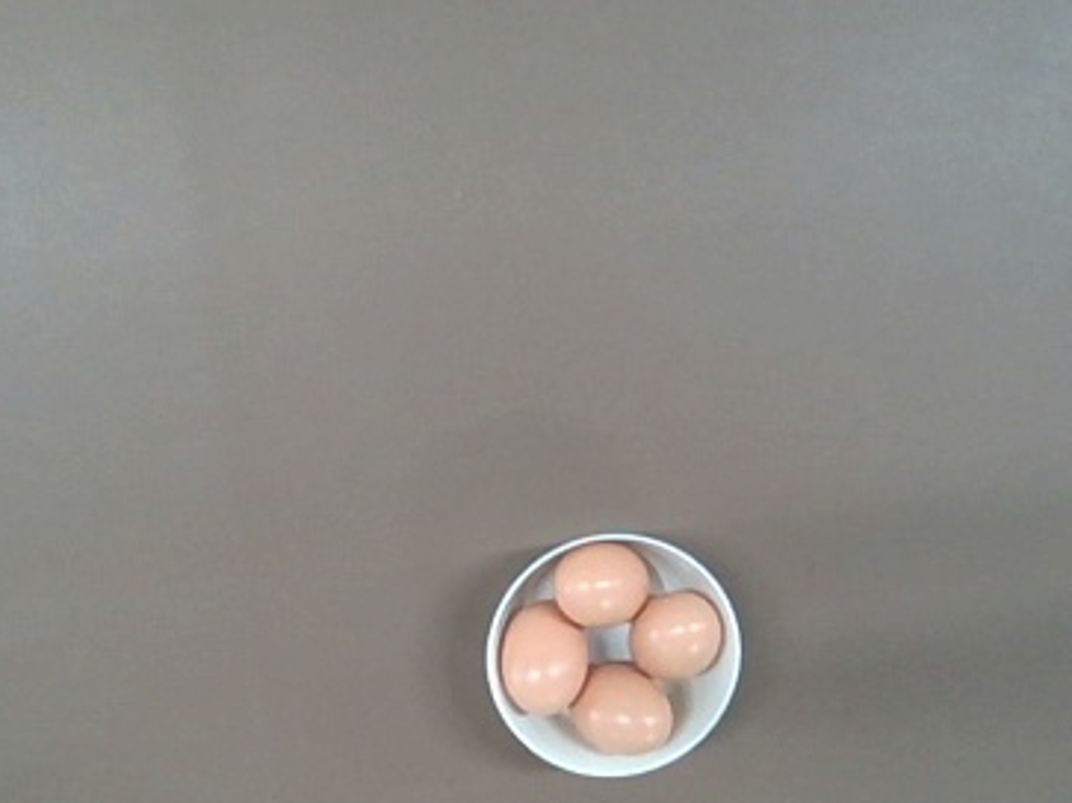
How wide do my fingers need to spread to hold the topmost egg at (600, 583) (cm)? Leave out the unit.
4.2
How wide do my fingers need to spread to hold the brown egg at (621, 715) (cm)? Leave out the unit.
4.5
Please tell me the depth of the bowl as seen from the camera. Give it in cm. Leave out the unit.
54.8
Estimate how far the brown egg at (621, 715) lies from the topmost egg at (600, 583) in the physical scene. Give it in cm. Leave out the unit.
6.2
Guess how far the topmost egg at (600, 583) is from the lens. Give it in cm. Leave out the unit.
52.6
